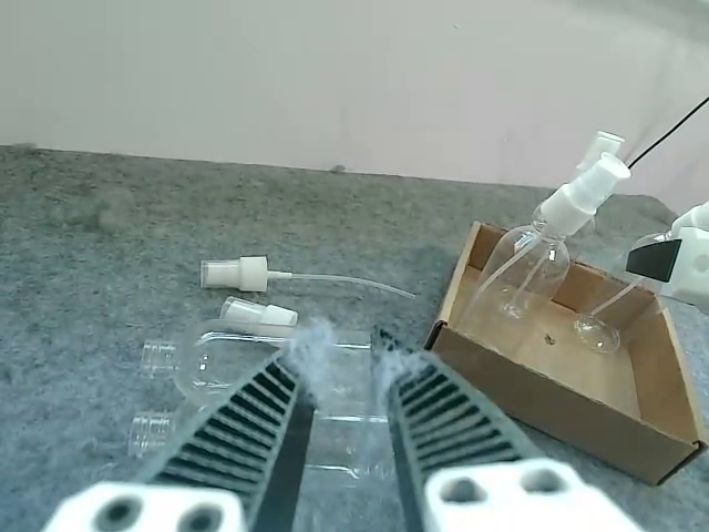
The spot at [391, 489] to the spot at [48, 330], how far?
A: 32.4 centimetres B: 7.0 centimetres C: 11.7 centimetres D: 19.4 centimetres
D: 19.4 centimetres
What is the Euclidean distance between the spot at [466, 183] and the spot at [462, 88]?
A: 47.4 centimetres B: 10.9 centimetres C: 98.9 centimetres D: 22.7 centimetres
B: 10.9 centimetres
Is the spot at [657, 368] in excess of 60 centimetres from the lens?
A: Yes B: No
B: No
What's the distance from my viewpoint to the spot at [623, 99]?
A: 39.3 centimetres B: 58.2 centimetres
B: 58.2 centimetres
